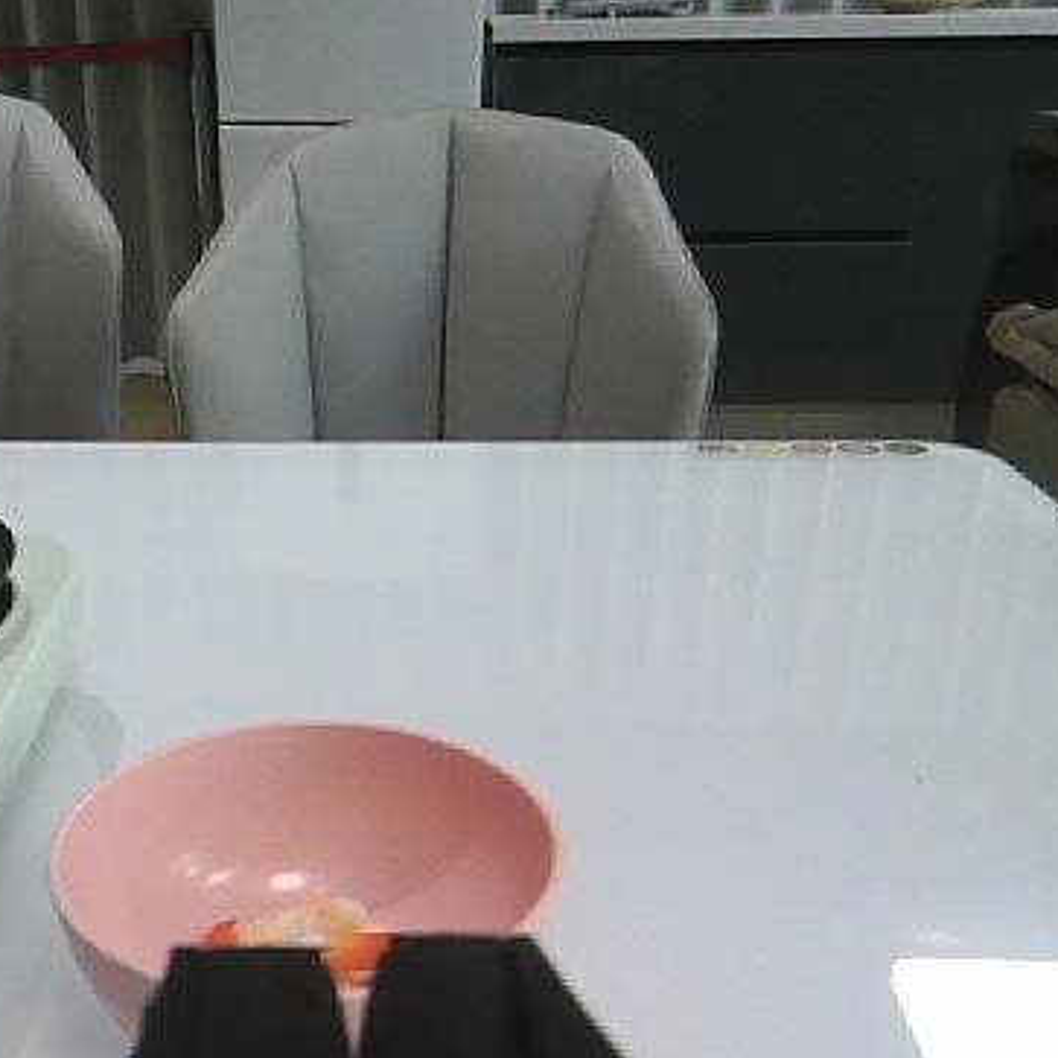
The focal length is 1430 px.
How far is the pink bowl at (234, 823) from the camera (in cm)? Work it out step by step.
Actual size ≈ 13.2 cm
Edge pixels: (58, 908), (534, 792)
Size in pixels = sqrt((534 - 58)^2 + (908 - 792)^2) = 490 px
Distance = focal length * actual size / size in pixels = 1430 * 13.2 / 490 = 38.5 cm
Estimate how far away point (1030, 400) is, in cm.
156.7
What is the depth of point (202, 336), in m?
1.266
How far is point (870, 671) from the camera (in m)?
0.594
